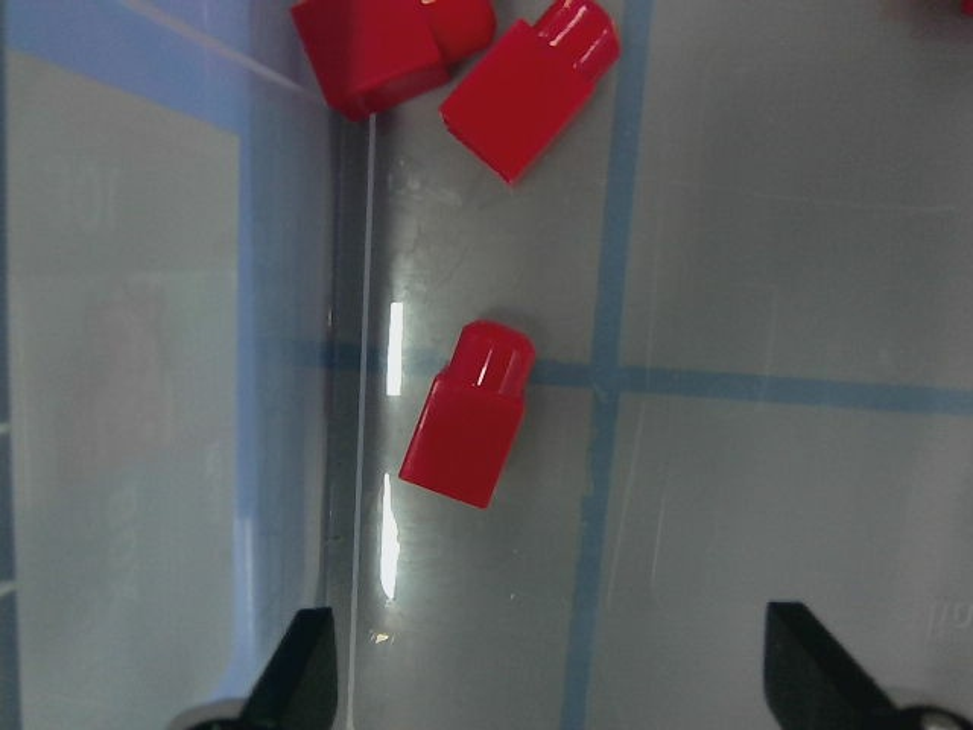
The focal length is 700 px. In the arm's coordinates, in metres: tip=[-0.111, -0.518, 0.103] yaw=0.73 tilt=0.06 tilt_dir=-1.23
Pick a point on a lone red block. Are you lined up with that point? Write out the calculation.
Lone red block: pixel (467, 417)
Going straight down, the gripper lands at: (530, 475)
Gap right in the image ~ -0.021 m
Gap up in the image ~ 0.031 m
Image right, in the arm's axes = (cos(yaw), sin(yaw)) = (cos(0.73), sin(0.73)) = (0.745, 0.667)
Image up, in the arm's axes = (-sin(yaw), cos(yaw)) = (-0.667, 0.745)
Move = gap right * image right + gap up * image up = -0.021 * (0.745, 0.667) + 0.031 * (-0.667, 0.745) = (-0.036, 0.009) m
Target = tip + move = (-0.111, -0.518) + (-0.036, 0.009) = (-0.147, -0.509) m
Length of the move = sqrt((-0.036)**2 + 0.009**2) = 0.037 m
Lined up (within 0.02 m)? 0.037 >= 0.02, so no
